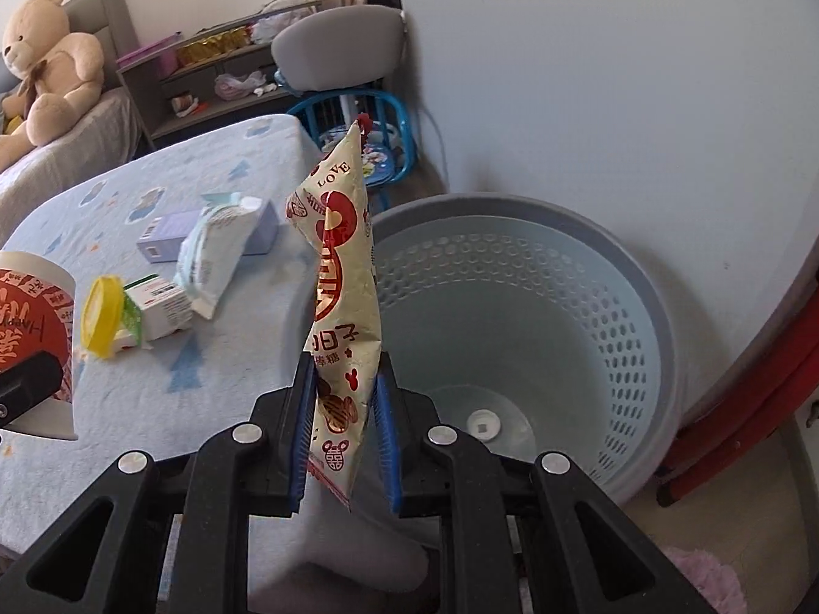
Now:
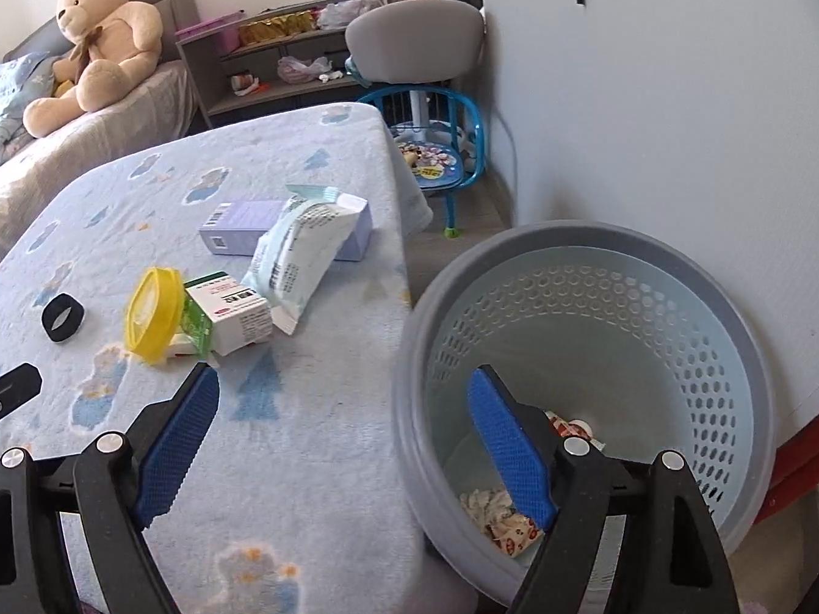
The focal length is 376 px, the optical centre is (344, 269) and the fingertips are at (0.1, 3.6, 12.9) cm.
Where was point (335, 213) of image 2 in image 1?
[237, 214]
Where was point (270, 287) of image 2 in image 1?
[191, 282]
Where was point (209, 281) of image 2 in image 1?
[143, 282]
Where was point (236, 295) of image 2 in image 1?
[162, 289]
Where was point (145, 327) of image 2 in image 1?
[94, 326]
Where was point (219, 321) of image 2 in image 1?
[146, 310]
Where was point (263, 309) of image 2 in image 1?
[181, 296]
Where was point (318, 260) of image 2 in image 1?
[229, 255]
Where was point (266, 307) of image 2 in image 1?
[184, 295]
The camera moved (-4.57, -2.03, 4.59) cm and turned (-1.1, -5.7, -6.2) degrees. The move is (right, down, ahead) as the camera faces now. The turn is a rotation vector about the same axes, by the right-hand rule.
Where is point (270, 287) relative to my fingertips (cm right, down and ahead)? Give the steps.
In image 1: (191, 282)
Lens distortion: too large to triangulate
Estimated depth ≈ 26.3 cm
Right of the camera = (x − centre x) × depth ÷ focal length = (270 − 344) × 26.3 ÷ 376 = -5.2 cm
Down from the camera = (y − centre y) × depth ÷ focal length = (287 − 269) × 26.3 ÷ 376 = 1.3 cm
Offset = (right, down, depth) − fingertips = (-5.2, 1.3, 26.3) − (0.1, 3.6, 12.9) = (-5.3, -2.3, 13.4) cm
Between the fingers? no
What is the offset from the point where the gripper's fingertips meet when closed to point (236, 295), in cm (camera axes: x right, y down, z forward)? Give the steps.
In image 1: (162, 289)
Lens distortion: small
Corrected for the turn = (162, 289) rotated by (1.1, 5.7, 6.2) degrees = (206, 264)
Disparity in y = 264 − 295 = -31 px
Pixels from centre = 264 − 269 = -5 px
Depth = (focal length × move down − pixels from centre × move ahead) ÷ disparity = (376 × (-2.03) − (-5) × 4.59) ÷ (-31) = (-763.28 − (-22.95)) ÷ (-31) = -740.33 ÷ (-31) = 23.9 cm
Right of the camera ≈ -7.1 cm
Down from the camera ≈ 1.7 cm
Offset = (right, down, depth) − fingertips = (-7.1, 1.7, 23.9) − (0.1, 3.6, 12.9) = (-7.2, -1.9, 11.0) cm
Between the fingers? no
